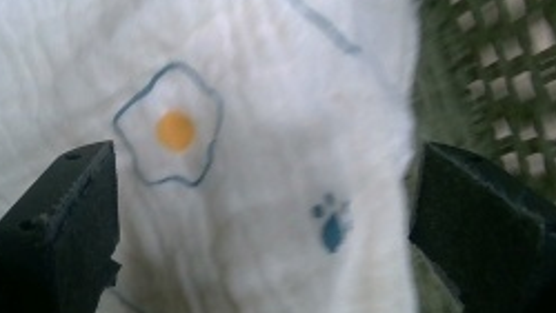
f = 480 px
The spot at 485,205 or the spot at 105,116, farther from camera?
Answer: the spot at 105,116
Find the distance between the cloth at 221,154 and the camera. I need it in metres.
Answer: 0.122 meters
In this picture, how far from the camera is the spot at 207,21 (metres)?
Answer: 0.117 meters
Is the spot at 87,43 more than 0.074 meters from where the picture was taken?
Answer: yes
What's the spatial distance between the spot at 134,300 and the cloth at 221,154 (metres)?
Answer: 0.047 meters
i need the depth for the spot at 174,294
I need it in metres.
Answer: 0.126 meters
